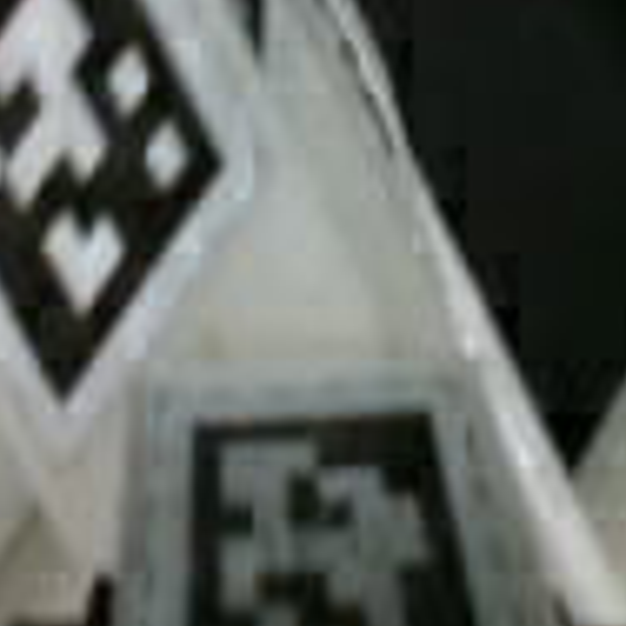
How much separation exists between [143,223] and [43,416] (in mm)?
14

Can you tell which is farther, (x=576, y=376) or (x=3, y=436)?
(x=576, y=376)

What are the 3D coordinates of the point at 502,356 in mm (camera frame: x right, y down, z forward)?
(34, 4, 193)

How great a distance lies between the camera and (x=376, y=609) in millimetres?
70

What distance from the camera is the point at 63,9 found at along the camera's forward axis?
8.8cm

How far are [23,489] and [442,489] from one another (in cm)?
4.7

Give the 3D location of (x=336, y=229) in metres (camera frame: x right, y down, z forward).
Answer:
(0.002, -0.004, 0.093)

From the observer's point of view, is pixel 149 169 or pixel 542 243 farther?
pixel 542 243

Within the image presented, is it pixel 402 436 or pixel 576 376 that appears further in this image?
pixel 576 376

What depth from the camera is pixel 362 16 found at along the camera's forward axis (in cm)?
18.9

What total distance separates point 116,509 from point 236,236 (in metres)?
0.019

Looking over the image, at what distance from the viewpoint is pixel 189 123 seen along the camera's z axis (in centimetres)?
9.0

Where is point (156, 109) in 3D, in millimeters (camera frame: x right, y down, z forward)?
(-14, -10, 90)

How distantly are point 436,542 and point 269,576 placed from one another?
1.2 cm

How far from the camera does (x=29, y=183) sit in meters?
0.091

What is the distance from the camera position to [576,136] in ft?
0.644

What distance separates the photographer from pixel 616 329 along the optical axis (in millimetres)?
206

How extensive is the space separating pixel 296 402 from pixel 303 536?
0.014m

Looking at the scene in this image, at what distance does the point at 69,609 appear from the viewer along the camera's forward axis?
0.331 ft

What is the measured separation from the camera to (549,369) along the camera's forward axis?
8.14 inches
